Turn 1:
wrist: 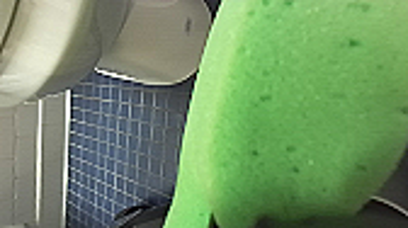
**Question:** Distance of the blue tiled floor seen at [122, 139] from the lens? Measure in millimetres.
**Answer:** 722

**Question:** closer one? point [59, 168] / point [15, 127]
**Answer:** point [15, 127]

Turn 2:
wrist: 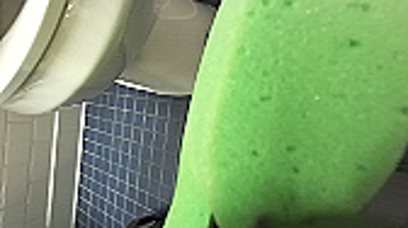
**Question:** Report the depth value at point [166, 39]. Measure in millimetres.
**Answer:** 393

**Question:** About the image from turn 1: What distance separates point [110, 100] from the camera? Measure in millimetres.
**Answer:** 740

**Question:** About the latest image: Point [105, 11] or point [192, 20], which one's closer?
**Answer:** point [105, 11]

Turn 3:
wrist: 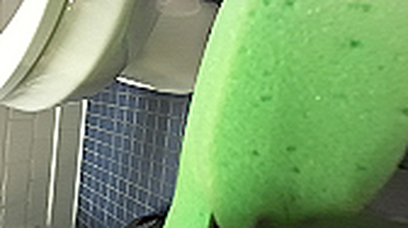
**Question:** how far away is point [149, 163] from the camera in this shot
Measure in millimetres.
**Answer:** 694

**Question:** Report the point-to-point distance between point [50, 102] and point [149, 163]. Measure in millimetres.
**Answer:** 453

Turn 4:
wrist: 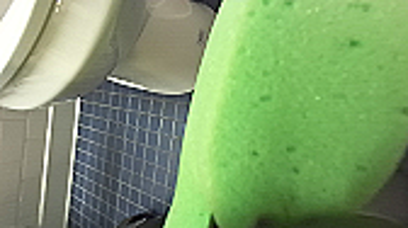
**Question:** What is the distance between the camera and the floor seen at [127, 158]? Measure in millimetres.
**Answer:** 734

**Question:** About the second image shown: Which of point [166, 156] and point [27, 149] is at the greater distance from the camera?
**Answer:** point [27, 149]

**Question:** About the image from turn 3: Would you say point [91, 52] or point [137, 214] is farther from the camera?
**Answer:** point [137, 214]

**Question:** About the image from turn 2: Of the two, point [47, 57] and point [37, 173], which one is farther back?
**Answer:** point [37, 173]

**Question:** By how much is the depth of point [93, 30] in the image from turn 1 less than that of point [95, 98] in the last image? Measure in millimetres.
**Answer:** 577

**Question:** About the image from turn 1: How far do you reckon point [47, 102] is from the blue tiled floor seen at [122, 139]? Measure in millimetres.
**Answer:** 369

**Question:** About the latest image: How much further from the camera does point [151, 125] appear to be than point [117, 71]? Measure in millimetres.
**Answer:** 271

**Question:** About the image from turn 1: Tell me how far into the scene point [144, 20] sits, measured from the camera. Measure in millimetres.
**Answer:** 375

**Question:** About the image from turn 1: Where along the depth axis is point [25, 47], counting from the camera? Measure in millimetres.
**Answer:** 206

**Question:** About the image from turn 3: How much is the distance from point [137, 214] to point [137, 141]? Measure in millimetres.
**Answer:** 251

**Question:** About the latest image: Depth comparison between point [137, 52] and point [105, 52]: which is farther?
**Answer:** point [137, 52]

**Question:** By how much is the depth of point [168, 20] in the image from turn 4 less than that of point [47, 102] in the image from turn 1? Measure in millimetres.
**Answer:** 424

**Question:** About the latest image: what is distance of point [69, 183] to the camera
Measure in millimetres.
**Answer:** 914

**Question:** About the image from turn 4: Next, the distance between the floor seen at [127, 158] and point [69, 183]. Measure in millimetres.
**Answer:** 389

